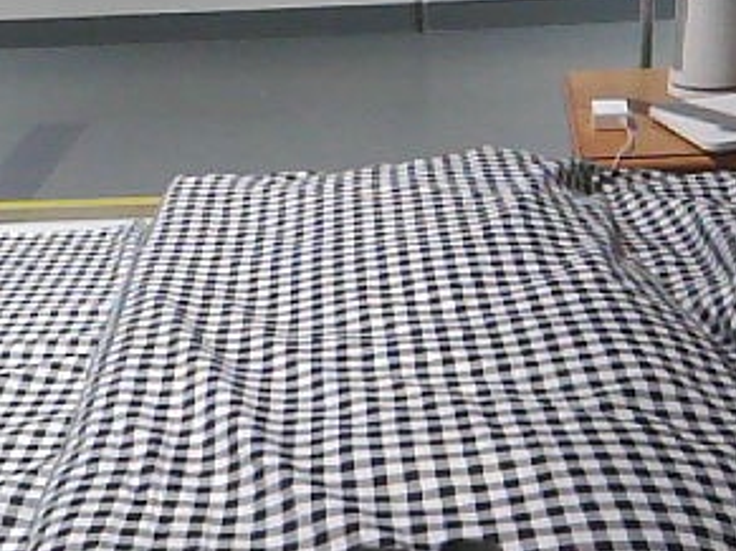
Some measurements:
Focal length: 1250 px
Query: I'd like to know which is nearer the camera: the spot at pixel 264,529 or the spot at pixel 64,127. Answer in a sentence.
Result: Pretty sure it's the spot at pixel 264,529.
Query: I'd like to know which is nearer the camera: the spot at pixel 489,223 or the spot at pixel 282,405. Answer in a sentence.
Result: Pretty sure it's the spot at pixel 282,405.
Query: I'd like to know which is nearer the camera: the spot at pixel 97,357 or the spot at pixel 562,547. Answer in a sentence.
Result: Pretty sure it's the spot at pixel 562,547.
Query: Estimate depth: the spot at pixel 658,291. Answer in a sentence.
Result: That's 43.9 inches.
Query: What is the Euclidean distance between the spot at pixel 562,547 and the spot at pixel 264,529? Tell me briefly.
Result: Looks like 7.6 inches.
